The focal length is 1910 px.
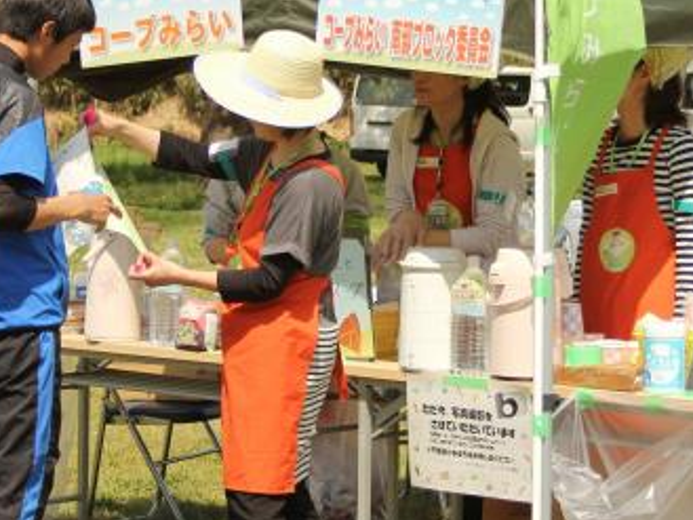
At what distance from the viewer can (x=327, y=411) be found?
610 centimetres

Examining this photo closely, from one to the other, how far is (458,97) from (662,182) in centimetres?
69

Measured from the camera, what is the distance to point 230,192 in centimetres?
639

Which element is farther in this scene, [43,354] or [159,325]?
[159,325]

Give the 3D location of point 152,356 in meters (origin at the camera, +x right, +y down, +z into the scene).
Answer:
(-0.59, 0.30, 5.89)

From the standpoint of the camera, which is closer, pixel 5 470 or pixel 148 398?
pixel 5 470

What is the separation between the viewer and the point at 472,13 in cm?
513

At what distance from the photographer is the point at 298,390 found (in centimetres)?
475

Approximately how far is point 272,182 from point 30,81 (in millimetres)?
648

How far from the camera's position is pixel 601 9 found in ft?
13.2

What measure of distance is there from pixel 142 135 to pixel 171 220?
1389 cm

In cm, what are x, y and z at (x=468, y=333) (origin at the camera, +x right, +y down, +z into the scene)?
(34, 21, 533)

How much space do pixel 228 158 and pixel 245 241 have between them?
1.58 feet

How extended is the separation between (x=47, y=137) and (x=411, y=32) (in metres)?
1.11

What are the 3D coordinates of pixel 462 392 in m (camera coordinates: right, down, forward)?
(0.32, 0.36, 5.20)

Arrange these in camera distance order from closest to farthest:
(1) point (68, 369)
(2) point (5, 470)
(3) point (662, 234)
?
(2) point (5, 470) < (3) point (662, 234) < (1) point (68, 369)

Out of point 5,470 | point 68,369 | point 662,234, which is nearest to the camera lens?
point 5,470

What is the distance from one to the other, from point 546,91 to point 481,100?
6.37ft

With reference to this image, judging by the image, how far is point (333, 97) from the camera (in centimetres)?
484

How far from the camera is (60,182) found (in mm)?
5200

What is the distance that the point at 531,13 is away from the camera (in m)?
5.16

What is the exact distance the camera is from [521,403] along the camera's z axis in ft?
16.7

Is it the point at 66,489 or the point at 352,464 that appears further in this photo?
the point at 66,489
